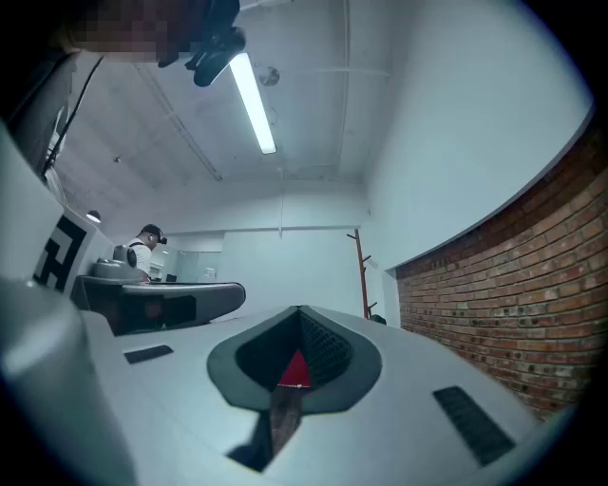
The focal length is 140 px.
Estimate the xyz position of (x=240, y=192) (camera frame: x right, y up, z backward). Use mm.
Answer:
(-1094, 845, -2403)

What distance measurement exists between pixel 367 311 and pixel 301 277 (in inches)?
39.43

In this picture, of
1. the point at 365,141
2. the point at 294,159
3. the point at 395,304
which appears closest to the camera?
the point at 395,304

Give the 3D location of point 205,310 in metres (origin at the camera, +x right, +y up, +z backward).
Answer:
(-0.067, -0.051, -0.084)

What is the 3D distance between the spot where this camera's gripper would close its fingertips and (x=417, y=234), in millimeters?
1314

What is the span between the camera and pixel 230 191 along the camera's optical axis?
96.06 inches

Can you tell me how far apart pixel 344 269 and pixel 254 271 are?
1.225m

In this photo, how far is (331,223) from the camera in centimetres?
201.7

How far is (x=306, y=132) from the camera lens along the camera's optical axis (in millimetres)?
1722

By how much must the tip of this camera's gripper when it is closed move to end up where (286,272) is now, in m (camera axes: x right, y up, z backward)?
(-0.196, -0.397, -1.761)

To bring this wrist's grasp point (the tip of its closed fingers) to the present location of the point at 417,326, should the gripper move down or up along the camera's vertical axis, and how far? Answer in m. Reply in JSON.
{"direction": "down", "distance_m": 0.804}

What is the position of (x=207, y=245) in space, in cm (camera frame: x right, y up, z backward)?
(-171.0, -11.5, -233.8)

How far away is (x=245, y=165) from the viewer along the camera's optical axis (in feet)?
7.801

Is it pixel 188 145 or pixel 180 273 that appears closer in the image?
pixel 188 145

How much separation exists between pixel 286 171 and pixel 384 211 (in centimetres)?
172.3

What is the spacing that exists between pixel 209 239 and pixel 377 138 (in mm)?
3073

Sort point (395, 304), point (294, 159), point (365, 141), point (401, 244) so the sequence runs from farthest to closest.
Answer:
point (294, 159), point (365, 141), point (395, 304), point (401, 244)

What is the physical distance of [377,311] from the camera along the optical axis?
5.029 ft

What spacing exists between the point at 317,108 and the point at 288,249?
1882 millimetres

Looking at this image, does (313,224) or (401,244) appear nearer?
(401,244)

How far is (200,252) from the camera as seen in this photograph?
7.722 ft

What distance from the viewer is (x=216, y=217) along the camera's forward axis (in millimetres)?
2268

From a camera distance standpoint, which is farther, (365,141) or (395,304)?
(365,141)

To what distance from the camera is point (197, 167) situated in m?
2.295

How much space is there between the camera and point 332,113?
1.446 meters

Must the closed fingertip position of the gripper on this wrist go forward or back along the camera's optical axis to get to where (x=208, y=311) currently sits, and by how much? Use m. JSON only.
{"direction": "back", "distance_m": 0.021}

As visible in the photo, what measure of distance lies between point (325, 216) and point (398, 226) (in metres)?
1.020
